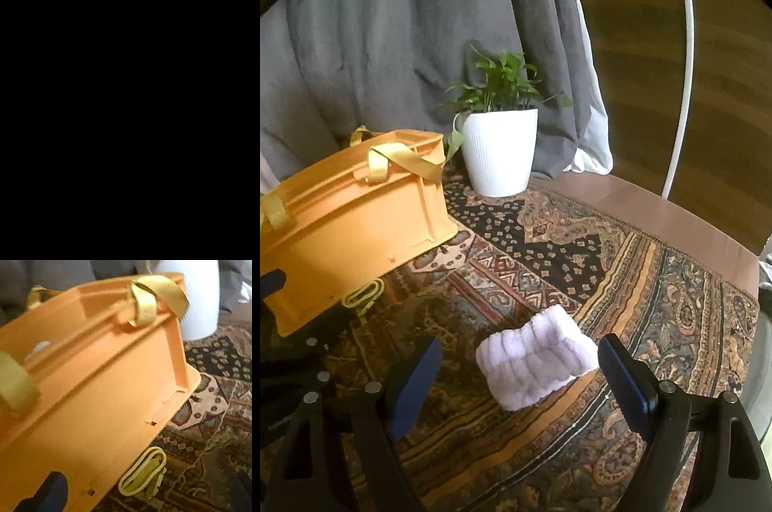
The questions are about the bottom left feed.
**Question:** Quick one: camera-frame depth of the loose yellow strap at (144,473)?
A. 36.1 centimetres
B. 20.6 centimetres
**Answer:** B. 20.6 centimetres

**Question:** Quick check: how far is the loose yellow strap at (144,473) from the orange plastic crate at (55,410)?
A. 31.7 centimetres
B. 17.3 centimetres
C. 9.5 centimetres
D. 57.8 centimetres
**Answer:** C. 9.5 centimetres

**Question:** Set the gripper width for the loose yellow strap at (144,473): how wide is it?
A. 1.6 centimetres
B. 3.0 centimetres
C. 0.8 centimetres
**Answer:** B. 3.0 centimetres

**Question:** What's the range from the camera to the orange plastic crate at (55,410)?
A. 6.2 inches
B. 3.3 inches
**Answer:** A. 6.2 inches

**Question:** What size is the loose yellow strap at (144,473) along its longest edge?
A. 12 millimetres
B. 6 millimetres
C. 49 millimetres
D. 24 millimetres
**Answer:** C. 49 millimetres

